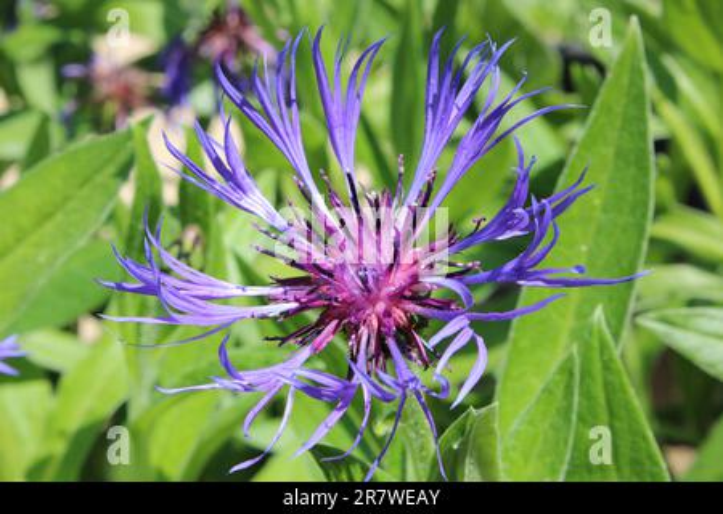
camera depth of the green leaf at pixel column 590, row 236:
21 cm
